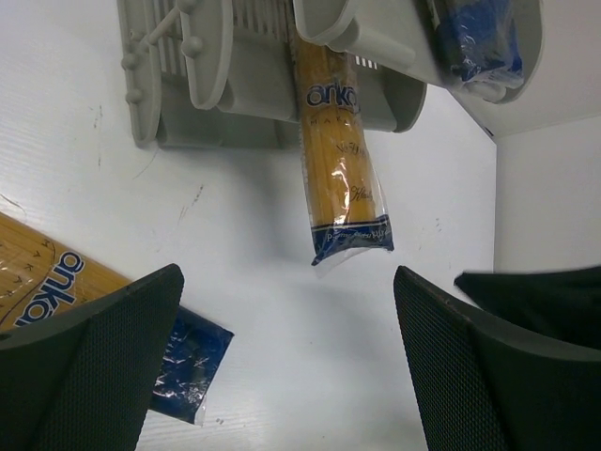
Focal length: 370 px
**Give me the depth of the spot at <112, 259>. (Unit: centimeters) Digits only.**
30.2

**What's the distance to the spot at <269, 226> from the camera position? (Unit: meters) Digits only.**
0.420

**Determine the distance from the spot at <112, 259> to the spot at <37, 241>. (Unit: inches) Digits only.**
2.3

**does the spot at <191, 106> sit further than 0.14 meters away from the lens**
Yes

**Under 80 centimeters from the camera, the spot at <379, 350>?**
Yes

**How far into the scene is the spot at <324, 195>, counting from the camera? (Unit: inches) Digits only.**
11.1

